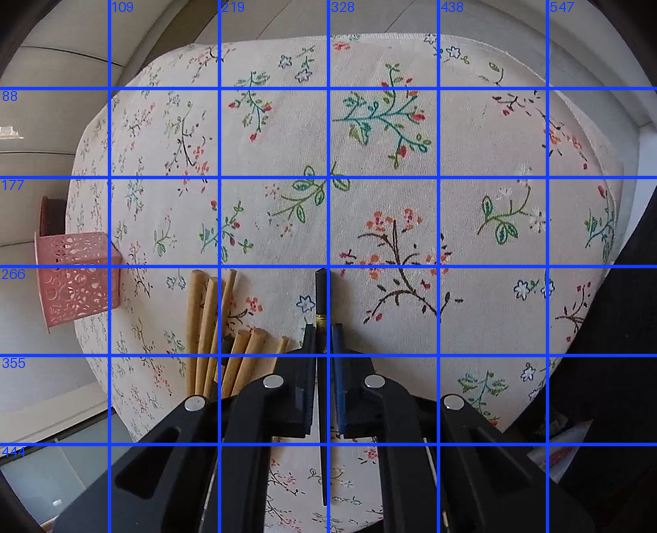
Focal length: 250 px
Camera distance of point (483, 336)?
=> 3.8 inches
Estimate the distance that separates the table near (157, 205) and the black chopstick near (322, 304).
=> 6.1 inches
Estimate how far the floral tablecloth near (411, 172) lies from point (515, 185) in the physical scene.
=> 2.0 inches
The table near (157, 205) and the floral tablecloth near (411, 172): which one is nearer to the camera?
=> the floral tablecloth
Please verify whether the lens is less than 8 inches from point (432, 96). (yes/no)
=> yes
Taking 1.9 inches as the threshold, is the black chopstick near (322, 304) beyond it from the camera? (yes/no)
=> yes
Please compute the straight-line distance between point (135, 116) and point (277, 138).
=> 8.3 inches
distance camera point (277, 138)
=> 4.8 inches
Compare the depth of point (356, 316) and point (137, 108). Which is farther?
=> point (137, 108)
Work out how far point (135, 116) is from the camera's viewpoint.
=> 6.9 inches
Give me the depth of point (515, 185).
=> 3.3 inches
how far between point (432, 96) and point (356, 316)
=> 4.4 inches
